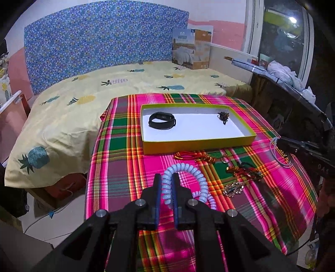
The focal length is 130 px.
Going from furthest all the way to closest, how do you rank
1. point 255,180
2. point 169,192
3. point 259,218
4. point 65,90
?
1. point 65,90
2. point 255,180
3. point 259,218
4. point 169,192

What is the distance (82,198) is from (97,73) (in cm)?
106.8

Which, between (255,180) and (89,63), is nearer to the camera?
(255,180)

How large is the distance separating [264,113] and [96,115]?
150.7 cm

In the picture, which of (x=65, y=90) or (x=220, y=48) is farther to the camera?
(x=220, y=48)

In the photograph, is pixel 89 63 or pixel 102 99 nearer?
pixel 102 99

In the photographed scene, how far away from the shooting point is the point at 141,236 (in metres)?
0.138

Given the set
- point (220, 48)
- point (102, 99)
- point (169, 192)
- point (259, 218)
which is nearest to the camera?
point (169, 192)

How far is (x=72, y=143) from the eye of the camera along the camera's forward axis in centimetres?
39.2

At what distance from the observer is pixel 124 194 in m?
0.183

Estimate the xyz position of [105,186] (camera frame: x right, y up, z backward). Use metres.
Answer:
(-0.100, -0.071, -0.188)

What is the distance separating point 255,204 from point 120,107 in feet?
1.402

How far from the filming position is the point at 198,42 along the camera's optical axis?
1068mm

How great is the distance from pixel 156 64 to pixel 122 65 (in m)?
0.402

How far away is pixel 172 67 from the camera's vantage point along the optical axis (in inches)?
49.41

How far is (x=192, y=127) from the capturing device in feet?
1.053

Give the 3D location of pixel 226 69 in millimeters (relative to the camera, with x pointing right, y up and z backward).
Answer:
(720, 885, -1220)

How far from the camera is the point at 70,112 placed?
474 millimetres

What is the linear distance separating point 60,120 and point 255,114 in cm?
83.0

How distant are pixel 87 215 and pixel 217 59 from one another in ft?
5.752

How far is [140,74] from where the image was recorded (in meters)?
0.979

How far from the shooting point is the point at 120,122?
1.039 ft

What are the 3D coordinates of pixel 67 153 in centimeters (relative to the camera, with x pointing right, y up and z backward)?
(-37.8, -3.8, -38.7)
